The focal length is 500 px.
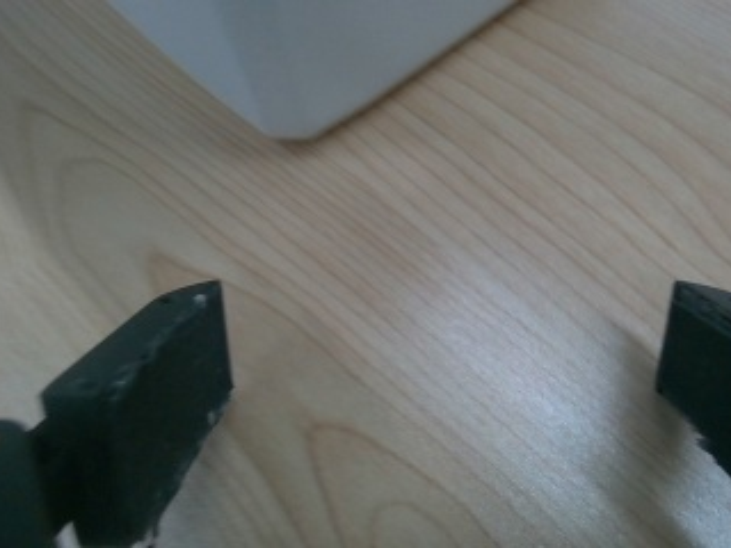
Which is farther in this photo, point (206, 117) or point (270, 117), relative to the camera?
point (206, 117)

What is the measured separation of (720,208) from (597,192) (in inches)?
1.14

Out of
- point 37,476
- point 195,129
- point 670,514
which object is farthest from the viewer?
point 195,129

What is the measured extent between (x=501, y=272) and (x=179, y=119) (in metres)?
0.099

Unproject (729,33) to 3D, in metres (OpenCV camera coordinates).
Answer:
(0.108, -0.071, 0.139)

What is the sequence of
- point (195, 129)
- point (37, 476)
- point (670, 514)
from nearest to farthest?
point (37, 476) < point (670, 514) < point (195, 129)

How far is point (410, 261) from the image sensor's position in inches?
4.53

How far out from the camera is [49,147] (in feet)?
0.470

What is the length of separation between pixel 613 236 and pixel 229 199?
3.71 inches

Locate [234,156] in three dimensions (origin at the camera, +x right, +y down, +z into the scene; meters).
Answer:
(-0.035, -0.031, 0.135)

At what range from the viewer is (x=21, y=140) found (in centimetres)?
14.5

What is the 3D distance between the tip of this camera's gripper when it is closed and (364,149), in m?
0.047

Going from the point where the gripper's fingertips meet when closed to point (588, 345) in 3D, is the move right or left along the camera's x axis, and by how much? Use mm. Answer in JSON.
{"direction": "right", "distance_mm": 31}

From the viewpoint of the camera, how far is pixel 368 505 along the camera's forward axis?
0.093 m

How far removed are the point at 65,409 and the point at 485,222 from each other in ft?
0.298

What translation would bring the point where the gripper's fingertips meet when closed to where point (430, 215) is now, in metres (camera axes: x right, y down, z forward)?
(-0.001, -0.021, 0.009)

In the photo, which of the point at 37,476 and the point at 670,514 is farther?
the point at 670,514

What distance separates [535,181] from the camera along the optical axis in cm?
12.2

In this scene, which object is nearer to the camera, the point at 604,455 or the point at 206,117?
the point at 604,455

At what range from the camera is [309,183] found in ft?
0.421

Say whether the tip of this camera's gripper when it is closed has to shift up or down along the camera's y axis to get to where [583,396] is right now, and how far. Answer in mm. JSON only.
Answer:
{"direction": "down", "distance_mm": 18}

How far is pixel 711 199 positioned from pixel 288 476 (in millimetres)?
115

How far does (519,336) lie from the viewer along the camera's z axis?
104mm

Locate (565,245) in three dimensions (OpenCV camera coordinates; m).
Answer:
(0.047, -0.007, 0.113)

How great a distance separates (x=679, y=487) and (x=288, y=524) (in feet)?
0.239

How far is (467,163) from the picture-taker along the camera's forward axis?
126 millimetres

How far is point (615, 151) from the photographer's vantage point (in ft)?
0.405
